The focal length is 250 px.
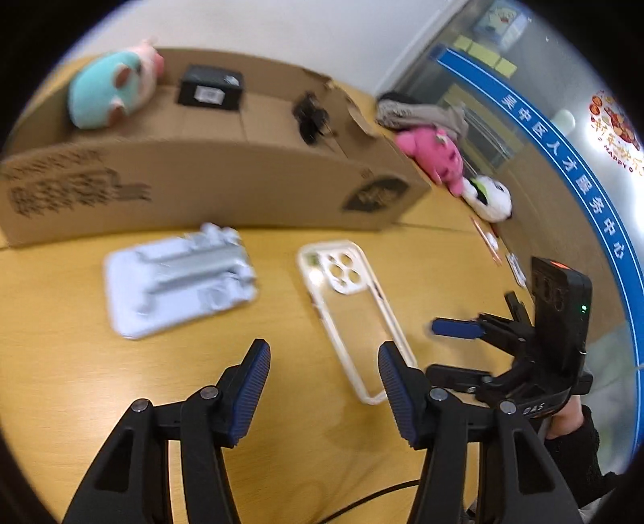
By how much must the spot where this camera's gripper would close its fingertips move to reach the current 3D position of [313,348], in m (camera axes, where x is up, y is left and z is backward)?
(-0.018, 0.008, -0.051)

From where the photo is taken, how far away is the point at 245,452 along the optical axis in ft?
0.395

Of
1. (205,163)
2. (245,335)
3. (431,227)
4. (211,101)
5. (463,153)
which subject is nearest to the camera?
(205,163)

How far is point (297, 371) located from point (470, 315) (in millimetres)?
283

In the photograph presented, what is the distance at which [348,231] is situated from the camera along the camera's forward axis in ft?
0.875

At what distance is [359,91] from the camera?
30.39 inches

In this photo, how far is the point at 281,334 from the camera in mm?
175

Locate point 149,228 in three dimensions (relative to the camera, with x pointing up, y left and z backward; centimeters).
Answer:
(3.9, 13.6, -15.4)

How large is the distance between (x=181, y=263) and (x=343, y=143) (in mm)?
319

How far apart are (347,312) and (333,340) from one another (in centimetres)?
3.3

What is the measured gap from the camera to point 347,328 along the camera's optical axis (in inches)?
8.06

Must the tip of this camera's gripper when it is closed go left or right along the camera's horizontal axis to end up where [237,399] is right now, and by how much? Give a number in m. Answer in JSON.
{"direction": "left", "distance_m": 0.030}

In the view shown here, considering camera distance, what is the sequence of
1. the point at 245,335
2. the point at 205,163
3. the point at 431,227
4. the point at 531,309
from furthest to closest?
the point at 531,309
the point at 431,227
the point at 245,335
the point at 205,163

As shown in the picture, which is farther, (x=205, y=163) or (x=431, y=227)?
(x=431, y=227)

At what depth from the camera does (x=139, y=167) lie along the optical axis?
0.353ft

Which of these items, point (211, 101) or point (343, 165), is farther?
point (211, 101)

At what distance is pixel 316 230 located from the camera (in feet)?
0.798

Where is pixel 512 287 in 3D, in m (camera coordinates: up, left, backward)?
(-0.023, -0.481, -0.497)

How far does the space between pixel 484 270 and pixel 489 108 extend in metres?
0.667

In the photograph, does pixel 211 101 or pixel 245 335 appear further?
pixel 211 101

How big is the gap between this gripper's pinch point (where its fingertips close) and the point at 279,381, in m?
0.053

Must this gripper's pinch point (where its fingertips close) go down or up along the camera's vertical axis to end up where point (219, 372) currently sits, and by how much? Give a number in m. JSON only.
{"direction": "down", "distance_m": 0.025}

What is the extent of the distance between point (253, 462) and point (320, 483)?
0.164ft

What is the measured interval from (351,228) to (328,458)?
220mm

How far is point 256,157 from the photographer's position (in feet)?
0.466

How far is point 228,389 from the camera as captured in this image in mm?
78

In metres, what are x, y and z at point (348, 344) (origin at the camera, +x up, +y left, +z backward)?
(-0.055, -0.020, -0.198)
